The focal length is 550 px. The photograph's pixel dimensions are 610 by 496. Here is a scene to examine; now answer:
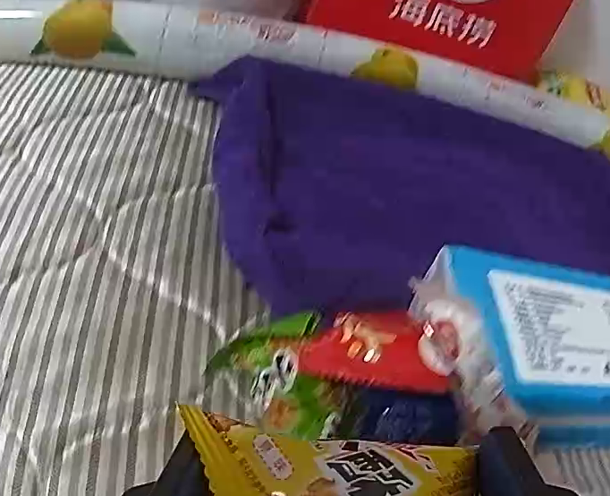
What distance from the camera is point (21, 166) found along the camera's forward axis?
321 mm

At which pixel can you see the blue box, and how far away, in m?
(574,346), 0.242 m

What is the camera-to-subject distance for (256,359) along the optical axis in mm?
227

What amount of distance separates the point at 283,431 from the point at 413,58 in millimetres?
326

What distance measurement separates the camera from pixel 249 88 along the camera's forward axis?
373 mm

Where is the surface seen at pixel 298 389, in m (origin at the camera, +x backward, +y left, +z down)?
(-0.210, 0.003, 0.055)

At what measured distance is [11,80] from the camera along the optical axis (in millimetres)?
378

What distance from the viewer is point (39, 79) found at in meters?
0.386

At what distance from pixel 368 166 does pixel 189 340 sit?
0.201 metres

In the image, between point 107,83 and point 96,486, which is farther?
point 107,83

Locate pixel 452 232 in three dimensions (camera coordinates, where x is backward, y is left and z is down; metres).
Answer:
(-0.375, -0.102, -0.012)

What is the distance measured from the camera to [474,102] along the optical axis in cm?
44.7

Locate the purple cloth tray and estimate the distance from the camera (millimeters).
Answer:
(412,184), 402 millimeters

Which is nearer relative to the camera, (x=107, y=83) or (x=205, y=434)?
(x=205, y=434)

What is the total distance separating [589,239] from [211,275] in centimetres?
31.8

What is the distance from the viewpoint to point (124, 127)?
0.370 m

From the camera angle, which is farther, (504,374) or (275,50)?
(275,50)

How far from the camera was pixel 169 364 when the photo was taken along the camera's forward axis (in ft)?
0.823

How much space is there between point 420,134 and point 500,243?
119 millimetres
